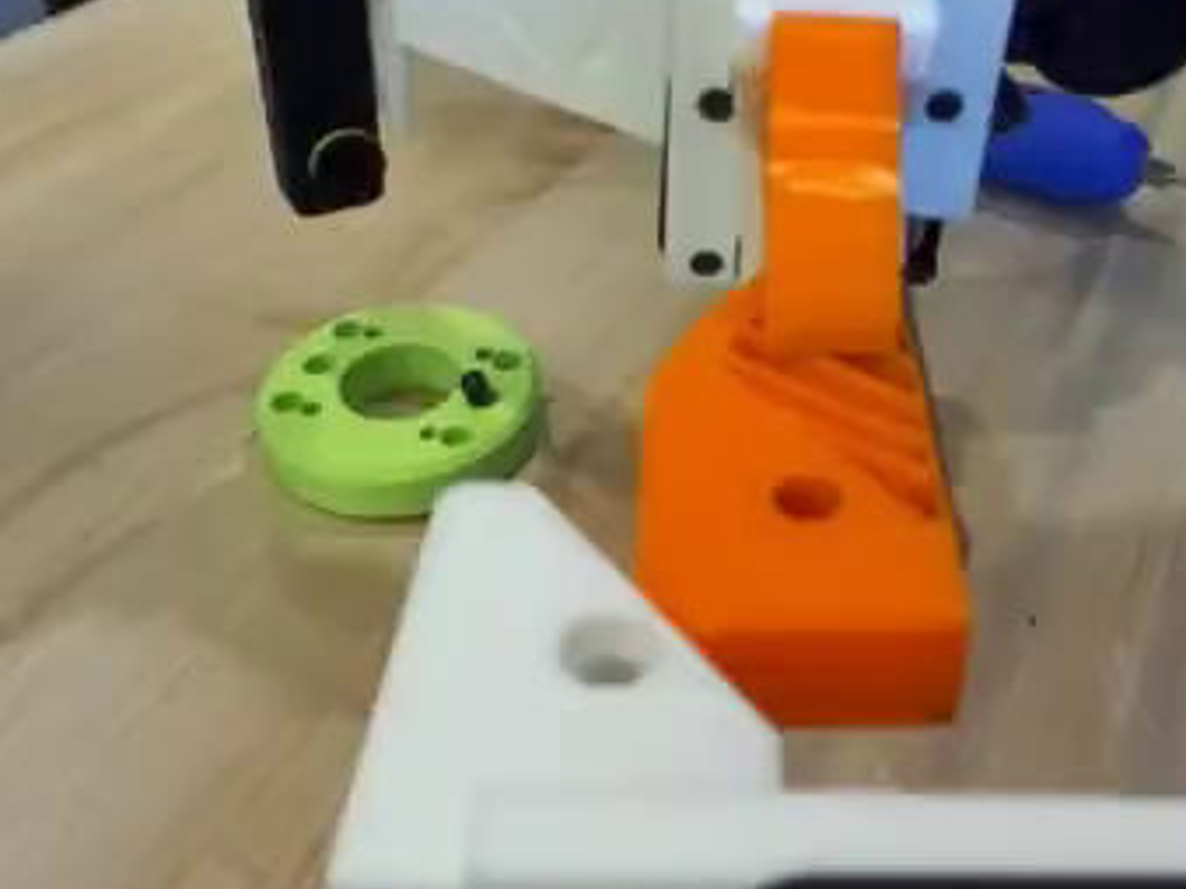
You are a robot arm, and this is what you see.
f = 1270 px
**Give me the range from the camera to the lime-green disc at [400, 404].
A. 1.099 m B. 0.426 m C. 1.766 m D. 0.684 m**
B

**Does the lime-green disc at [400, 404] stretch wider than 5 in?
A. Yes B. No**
B

